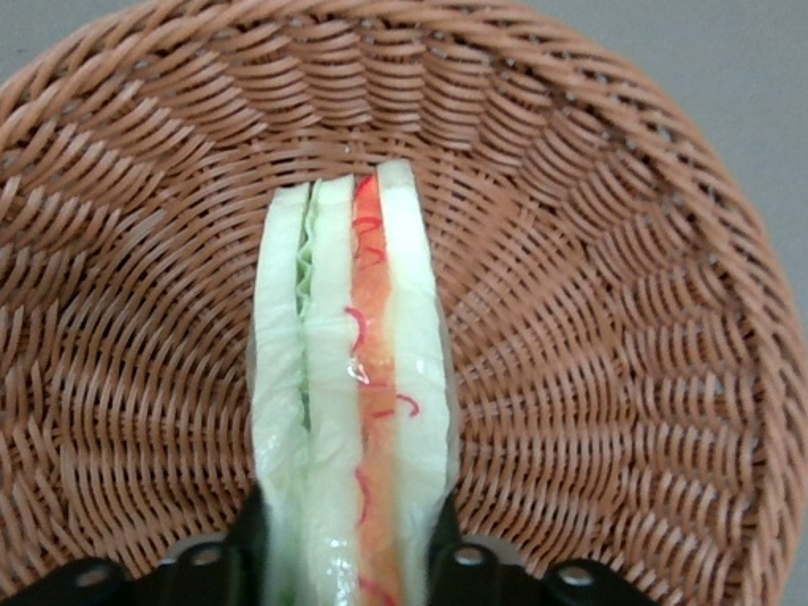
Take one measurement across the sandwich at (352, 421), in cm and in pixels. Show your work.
Actual size ≈ 4.6 cm
Opposite edges: (252, 421), (455, 422)
Size in the image = sqrt((455 - 252)^2 + (422 - 421)^2) = 203 px
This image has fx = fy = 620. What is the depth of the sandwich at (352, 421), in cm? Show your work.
Distance from the camera = focal length * actual size / size in the image = 620 * 4.6 / 203 = 14.0 cm
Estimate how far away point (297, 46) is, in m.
0.183
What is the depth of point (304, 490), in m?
0.134
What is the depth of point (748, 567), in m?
0.192
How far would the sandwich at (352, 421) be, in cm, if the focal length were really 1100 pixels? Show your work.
Distance from the camera = focal length * actual size / size in the image = 1100 * 4.6 / 203 = 24.9 cm
